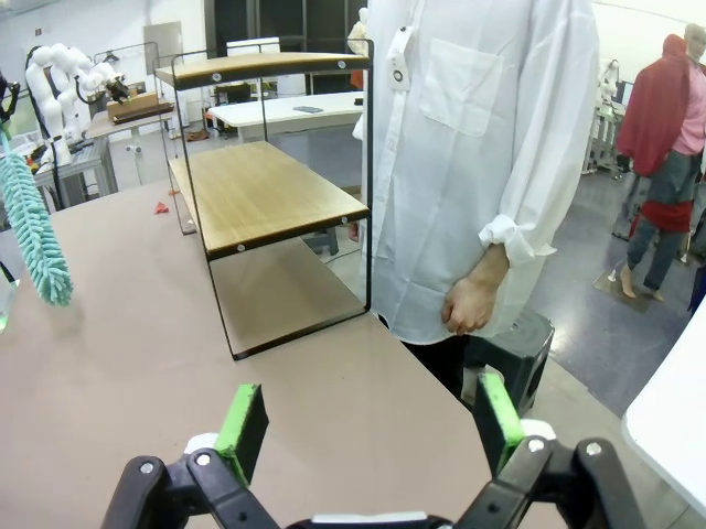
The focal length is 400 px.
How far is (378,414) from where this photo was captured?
0.42m

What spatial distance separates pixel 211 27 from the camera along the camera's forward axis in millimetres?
5126

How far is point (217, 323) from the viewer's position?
0.55 metres

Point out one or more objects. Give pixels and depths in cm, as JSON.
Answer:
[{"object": "shelf", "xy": [265, 193], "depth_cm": 53.1}, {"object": "duster", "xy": [33, 226], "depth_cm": 46.9}]

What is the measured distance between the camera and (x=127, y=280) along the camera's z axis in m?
0.64

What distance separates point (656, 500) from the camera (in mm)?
918

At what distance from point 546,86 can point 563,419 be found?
1292 mm

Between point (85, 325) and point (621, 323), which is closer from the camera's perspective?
point (85, 325)

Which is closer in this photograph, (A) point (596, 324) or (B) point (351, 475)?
(B) point (351, 475)

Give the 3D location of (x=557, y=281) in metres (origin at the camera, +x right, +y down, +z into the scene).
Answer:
(1.158, 0.035, 2.064)

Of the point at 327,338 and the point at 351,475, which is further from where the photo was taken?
the point at 327,338

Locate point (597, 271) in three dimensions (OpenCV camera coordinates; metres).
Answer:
(1.502, -0.023, 2.141)

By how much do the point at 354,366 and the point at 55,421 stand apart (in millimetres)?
402

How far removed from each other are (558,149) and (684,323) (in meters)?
2.11

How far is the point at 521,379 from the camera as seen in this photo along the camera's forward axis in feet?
3.71

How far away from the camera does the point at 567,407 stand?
134.1 centimetres

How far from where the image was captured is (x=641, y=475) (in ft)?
3.36

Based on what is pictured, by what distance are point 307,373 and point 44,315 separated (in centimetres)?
49.4
